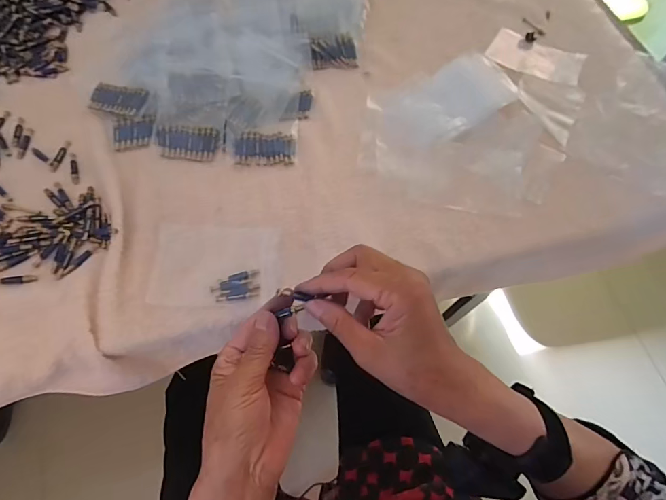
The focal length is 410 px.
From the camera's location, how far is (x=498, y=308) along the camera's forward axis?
4.012 feet

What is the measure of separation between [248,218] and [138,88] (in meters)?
0.217

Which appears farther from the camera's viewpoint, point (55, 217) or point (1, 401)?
point (55, 217)

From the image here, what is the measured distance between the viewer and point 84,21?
21.39 inches

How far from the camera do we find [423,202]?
1.451 feet

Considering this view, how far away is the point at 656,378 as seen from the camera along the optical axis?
3.874ft

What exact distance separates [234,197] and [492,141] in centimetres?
29.6

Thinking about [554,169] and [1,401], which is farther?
[554,169]

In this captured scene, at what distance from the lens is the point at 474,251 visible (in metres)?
0.424

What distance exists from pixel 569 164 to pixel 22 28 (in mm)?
688

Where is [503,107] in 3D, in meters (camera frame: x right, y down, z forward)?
(0.201, -0.168, 0.484)

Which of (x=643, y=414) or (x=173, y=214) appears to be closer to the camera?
(x=173, y=214)

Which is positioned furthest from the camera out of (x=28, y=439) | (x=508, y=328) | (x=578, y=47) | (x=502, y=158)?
(x=508, y=328)

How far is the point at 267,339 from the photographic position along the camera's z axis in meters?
0.295

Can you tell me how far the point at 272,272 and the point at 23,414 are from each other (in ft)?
3.338

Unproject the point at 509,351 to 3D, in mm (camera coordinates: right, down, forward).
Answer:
(486, 280, 1132)

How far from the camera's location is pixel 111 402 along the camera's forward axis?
110.5 cm

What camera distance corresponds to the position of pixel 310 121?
483 mm

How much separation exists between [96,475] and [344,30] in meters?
1.176

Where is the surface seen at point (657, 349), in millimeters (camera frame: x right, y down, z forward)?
(953, 292, 1206)

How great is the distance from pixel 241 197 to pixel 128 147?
143mm

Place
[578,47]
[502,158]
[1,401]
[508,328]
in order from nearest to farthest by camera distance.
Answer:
[1,401] → [502,158] → [578,47] → [508,328]

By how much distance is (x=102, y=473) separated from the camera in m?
1.053
